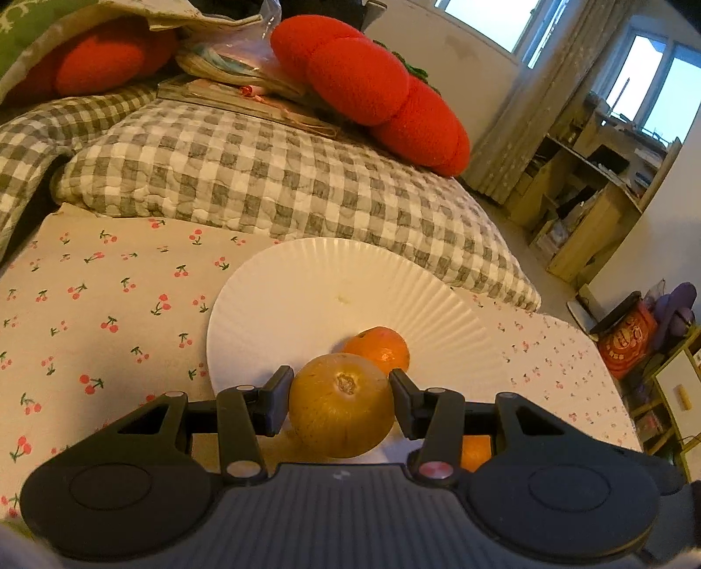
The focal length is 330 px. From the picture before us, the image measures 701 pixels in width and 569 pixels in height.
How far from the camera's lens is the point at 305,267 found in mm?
236

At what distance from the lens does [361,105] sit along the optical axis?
334 millimetres

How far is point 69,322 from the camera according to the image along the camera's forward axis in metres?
0.163

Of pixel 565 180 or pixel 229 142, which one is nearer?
pixel 229 142

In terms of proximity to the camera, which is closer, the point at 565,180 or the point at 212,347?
the point at 212,347

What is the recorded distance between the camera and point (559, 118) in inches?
68.51

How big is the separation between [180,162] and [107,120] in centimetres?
19.4

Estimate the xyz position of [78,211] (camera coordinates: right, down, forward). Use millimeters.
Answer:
(-243, -82, 223)

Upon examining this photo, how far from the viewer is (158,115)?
264 mm

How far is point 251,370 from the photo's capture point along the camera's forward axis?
16.9 cm

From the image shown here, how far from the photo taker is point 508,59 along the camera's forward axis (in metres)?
1.578

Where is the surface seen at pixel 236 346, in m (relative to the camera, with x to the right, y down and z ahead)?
(-0.056, 0.025, 0.170)

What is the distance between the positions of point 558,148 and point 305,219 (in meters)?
2.371

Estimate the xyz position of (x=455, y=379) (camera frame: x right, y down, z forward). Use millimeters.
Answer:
(87, 60, 229)

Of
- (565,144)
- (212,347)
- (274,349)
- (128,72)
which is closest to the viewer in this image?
(212,347)

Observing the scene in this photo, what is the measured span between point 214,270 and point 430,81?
7.173 feet

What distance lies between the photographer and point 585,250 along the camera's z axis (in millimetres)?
1553

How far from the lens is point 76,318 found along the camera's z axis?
0.169 m

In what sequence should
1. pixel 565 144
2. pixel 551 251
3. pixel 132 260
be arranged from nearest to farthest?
pixel 132 260 < pixel 551 251 < pixel 565 144

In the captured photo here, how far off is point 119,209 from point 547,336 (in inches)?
20.74

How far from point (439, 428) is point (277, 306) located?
0.152 meters

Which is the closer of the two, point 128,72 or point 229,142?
point 229,142

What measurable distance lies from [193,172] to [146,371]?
0.172 meters
